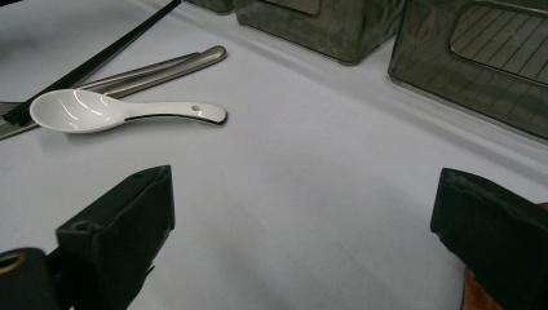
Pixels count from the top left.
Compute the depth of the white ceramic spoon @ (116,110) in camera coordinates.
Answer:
19.7 cm
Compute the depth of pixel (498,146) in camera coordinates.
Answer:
15.8 cm
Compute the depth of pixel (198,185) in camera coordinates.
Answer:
16.2 cm
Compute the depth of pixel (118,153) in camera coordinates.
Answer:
18.6 cm
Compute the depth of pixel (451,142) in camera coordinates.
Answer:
16.3 cm
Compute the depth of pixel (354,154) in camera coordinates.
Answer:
16.5 cm
